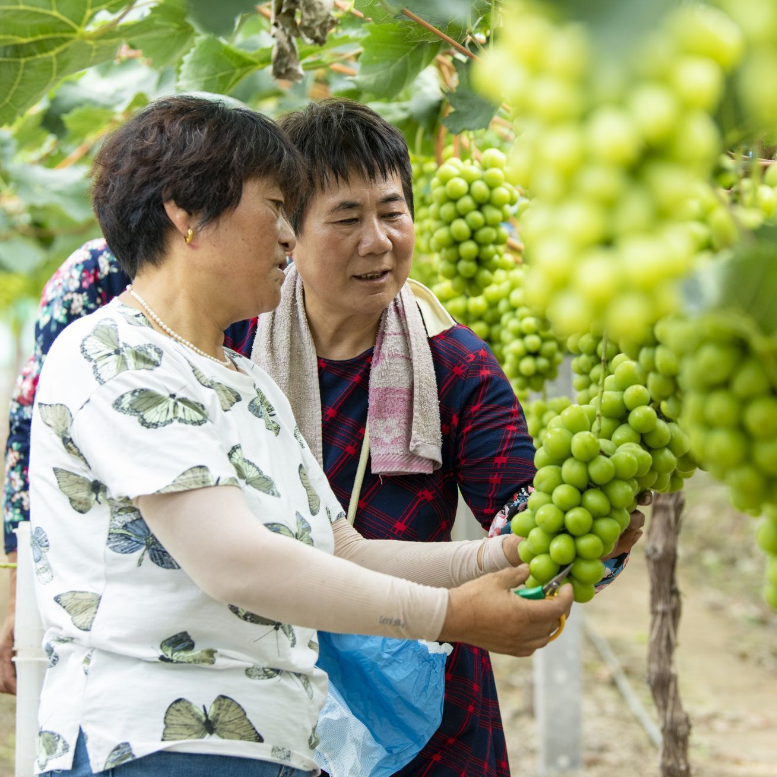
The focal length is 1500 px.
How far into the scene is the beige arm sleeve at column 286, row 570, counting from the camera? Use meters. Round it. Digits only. 1.4
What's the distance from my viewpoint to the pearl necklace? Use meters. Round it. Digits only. 1.6
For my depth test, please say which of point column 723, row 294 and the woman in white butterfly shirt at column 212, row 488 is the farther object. woman in white butterfly shirt at column 212, row 488
